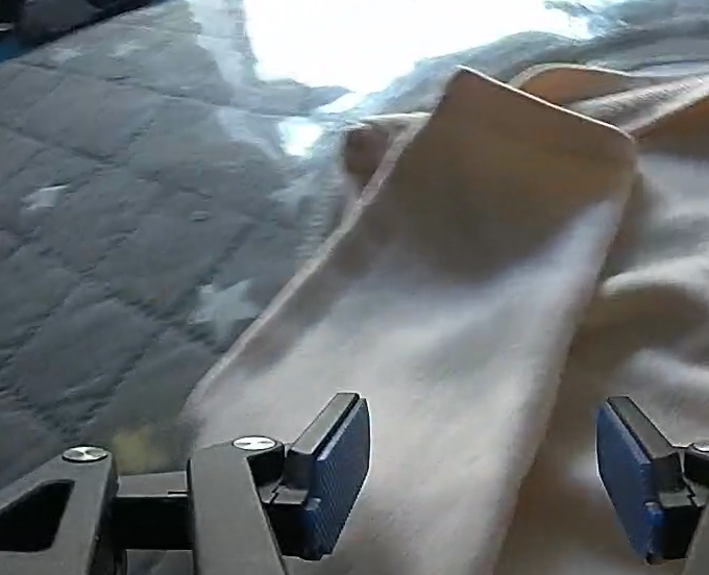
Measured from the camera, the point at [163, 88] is 0.39 m away.
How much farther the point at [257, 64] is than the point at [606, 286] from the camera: 0.16 m.
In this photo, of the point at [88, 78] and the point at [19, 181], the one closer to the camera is the point at [19, 181].
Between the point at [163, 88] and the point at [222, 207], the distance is 0.12 m.
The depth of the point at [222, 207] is 0.31 m.
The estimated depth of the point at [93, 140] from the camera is 0.38 m.
